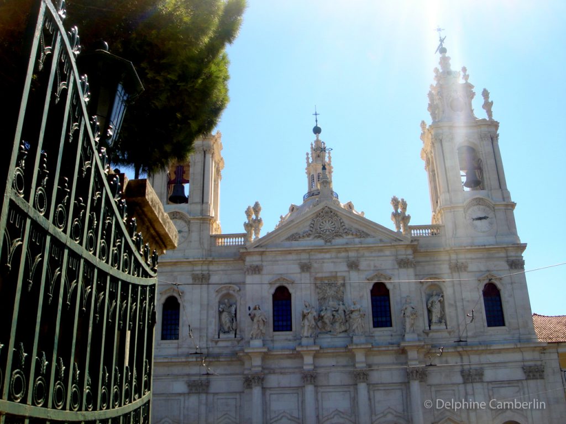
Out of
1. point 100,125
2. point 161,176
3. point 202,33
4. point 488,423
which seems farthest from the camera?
point 161,176

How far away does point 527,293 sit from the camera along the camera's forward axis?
27.1 metres

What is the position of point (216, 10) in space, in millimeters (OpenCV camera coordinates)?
(-903, -2730, 7902)

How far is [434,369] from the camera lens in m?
26.0

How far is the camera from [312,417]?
82.2ft

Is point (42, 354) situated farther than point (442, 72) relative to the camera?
No

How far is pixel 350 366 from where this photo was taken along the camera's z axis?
26.0m

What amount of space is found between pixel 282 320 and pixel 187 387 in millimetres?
5254

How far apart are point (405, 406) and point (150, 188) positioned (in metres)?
22.4

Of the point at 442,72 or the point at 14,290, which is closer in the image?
the point at 14,290

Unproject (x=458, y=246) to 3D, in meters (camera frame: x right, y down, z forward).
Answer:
(8.45, 1.66, 28.08)

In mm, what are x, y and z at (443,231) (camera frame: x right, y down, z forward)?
(7977, 947, 28969)

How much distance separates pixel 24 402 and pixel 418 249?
2667cm

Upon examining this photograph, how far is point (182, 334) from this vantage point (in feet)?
89.5

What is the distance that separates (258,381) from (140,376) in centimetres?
2198

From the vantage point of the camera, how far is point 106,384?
3.96 m

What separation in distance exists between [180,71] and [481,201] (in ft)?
79.5

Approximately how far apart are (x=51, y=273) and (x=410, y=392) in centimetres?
2435

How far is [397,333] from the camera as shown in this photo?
86.9 ft

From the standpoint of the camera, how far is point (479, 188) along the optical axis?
1186 inches

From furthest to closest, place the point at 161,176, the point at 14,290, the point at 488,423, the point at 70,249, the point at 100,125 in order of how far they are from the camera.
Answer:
the point at 161,176
the point at 488,423
the point at 100,125
the point at 70,249
the point at 14,290

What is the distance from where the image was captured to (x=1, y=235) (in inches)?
101

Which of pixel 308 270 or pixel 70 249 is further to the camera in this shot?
pixel 308 270
